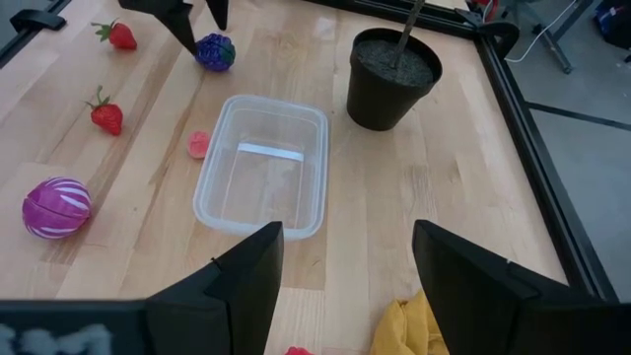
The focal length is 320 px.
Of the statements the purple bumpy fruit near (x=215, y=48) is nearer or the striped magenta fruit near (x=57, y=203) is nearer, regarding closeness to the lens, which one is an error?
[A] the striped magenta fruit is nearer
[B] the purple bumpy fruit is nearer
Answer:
[B]
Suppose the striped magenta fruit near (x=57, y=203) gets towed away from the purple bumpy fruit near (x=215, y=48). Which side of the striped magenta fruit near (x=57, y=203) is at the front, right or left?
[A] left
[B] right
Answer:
[A]
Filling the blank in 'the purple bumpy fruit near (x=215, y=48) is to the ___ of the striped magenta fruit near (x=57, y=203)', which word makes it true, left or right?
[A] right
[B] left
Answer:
[A]
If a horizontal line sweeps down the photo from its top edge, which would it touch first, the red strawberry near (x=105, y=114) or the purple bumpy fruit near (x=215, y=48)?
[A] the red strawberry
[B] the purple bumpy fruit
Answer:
[B]
